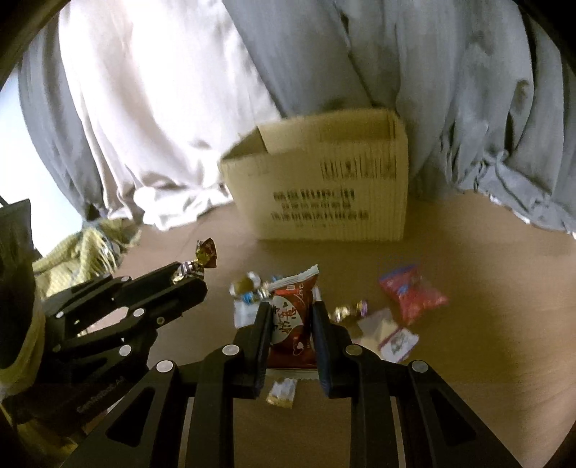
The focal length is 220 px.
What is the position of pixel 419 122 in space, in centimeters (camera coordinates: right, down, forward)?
(17.6, -17.1, 23.0)

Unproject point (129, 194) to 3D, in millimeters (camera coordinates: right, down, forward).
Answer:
(-497, -163, 536)

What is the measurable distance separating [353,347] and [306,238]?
258 millimetres

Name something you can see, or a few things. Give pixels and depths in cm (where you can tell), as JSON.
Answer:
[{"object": "yellow fringed cloth", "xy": [83, 256]}, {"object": "red bag", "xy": [414, 293], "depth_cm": 20.0}, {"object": "small sachet", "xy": [283, 392], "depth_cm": 18.3}, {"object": "candy", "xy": [202, 261], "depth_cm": 13.8}, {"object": "white packet", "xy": [391, 340], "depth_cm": 18.3}, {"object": "dark red snack packet", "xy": [293, 320], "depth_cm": 10.0}]

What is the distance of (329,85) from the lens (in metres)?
0.259

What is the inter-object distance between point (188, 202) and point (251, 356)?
53.7 cm

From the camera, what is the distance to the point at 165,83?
0.266 m

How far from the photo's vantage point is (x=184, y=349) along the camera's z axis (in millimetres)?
250

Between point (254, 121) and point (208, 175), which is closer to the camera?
point (254, 121)

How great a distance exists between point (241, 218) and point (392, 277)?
0.304 m

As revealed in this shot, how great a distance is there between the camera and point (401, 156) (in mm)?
190

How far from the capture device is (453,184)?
0.250 metres

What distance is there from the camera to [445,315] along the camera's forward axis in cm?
19.4

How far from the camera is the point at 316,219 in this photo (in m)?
0.291

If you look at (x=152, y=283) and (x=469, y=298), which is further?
(x=469, y=298)

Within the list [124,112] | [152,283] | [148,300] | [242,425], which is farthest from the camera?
[124,112]

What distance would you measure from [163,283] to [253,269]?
0.189 metres

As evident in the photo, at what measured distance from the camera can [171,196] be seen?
507 mm
